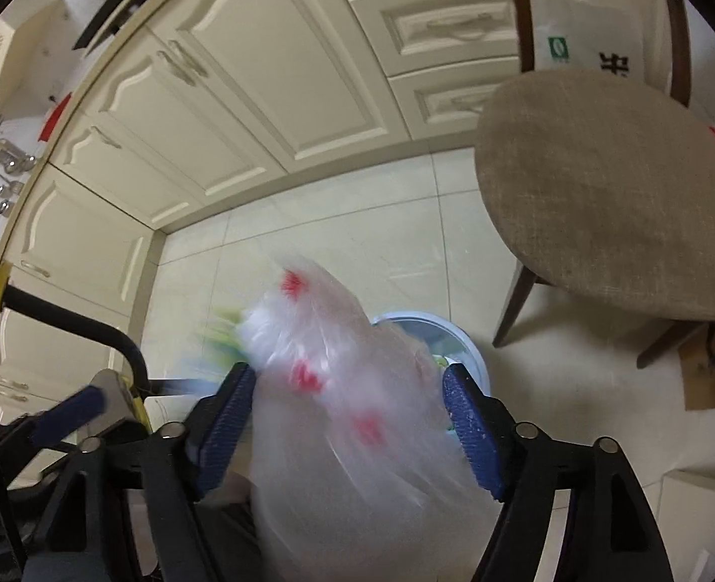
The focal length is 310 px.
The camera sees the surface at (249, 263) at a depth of 0.981 m.
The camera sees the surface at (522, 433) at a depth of 0.072 m.
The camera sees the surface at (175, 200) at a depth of 1.050 m.
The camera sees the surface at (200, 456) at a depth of 0.065 m.
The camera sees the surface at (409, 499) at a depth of 0.096 m.
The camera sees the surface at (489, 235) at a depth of 0.720 m.
